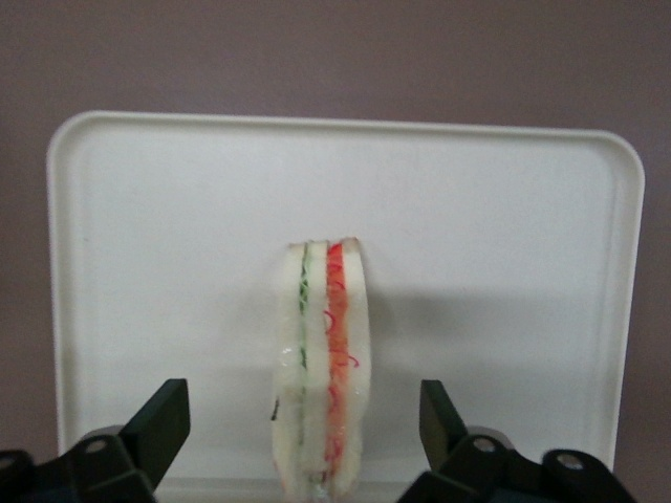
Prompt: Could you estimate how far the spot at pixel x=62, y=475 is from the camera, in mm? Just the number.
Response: 98

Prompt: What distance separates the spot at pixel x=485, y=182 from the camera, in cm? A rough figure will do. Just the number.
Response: 27

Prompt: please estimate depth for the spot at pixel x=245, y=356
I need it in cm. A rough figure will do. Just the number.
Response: 28

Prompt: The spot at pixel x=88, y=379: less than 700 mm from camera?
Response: yes

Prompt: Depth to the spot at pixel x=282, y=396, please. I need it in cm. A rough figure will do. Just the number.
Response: 22

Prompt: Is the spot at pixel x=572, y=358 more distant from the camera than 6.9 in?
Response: yes

